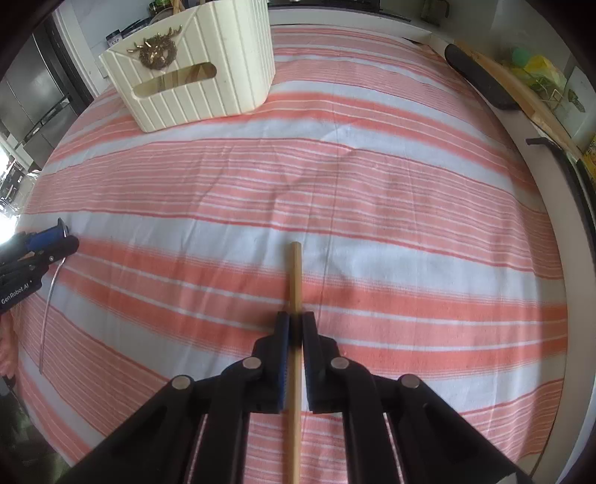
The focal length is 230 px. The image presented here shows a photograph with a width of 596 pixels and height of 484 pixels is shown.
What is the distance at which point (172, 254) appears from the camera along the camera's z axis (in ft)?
0.467

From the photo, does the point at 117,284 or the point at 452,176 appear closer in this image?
the point at 117,284

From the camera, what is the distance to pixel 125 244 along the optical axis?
0.148 metres

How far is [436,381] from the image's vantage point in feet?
0.348

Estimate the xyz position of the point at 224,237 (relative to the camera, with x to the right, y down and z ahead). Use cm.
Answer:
(-4.5, -1.3, 14.5)

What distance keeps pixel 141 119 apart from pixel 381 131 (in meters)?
0.254

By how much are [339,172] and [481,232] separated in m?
0.126

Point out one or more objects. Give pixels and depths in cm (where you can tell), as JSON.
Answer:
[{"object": "wooden chopstick", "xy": [295, 283], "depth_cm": 13.1}, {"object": "cutting board", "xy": [514, 86]}]

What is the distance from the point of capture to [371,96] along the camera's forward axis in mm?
194

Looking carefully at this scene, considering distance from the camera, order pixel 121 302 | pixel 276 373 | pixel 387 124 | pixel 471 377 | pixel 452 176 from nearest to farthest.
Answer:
pixel 276 373 → pixel 471 377 → pixel 121 302 → pixel 452 176 → pixel 387 124

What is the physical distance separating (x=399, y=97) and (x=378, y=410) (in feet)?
0.945

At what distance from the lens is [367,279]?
0.131m

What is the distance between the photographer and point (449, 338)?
115 mm

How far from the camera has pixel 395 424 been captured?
51 mm

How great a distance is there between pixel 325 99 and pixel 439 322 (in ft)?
0.725

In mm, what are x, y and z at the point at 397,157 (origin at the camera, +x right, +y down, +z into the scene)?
(86, -83, 163)

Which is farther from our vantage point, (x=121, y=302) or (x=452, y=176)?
(x=452, y=176)

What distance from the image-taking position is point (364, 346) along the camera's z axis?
0.387 ft
